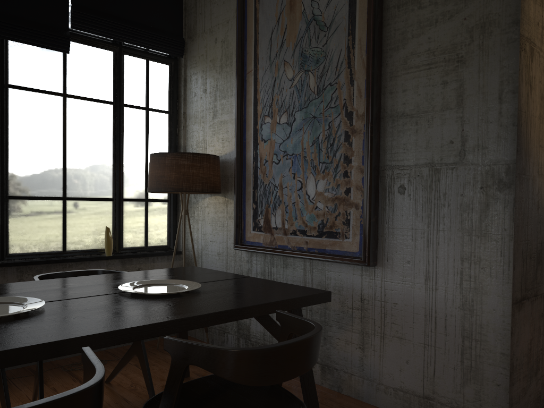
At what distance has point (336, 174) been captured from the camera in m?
3.88

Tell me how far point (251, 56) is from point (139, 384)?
3222 millimetres

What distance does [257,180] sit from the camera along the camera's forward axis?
4576 mm

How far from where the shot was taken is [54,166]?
4.68 metres

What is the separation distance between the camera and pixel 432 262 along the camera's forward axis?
3.33 m

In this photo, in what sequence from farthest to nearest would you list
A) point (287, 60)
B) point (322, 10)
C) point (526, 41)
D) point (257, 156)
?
point (257, 156), point (287, 60), point (322, 10), point (526, 41)

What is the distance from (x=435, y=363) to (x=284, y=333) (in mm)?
1413

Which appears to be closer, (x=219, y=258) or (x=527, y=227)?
(x=527, y=227)

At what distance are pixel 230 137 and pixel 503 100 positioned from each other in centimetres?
277

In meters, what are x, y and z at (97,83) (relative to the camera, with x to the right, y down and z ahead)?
(-1.83, -1.43, 4.95)

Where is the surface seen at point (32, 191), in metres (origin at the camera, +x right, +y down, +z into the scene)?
(-2.31, -0.27, 4.54)

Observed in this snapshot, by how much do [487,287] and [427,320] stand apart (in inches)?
19.8

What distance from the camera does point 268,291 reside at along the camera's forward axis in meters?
3.07

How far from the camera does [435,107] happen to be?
3.30m

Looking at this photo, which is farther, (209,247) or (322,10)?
(209,247)

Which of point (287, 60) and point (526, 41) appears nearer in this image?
point (526, 41)

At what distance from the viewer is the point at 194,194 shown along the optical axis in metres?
5.48

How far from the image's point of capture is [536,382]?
3322 mm

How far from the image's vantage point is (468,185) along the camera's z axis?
314 centimetres

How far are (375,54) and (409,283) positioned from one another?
1.73 meters

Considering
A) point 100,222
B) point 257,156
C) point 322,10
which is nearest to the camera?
point 322,10

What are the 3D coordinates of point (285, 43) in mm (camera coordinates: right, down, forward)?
(123, -1596, 4285)

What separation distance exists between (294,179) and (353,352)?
1558mm
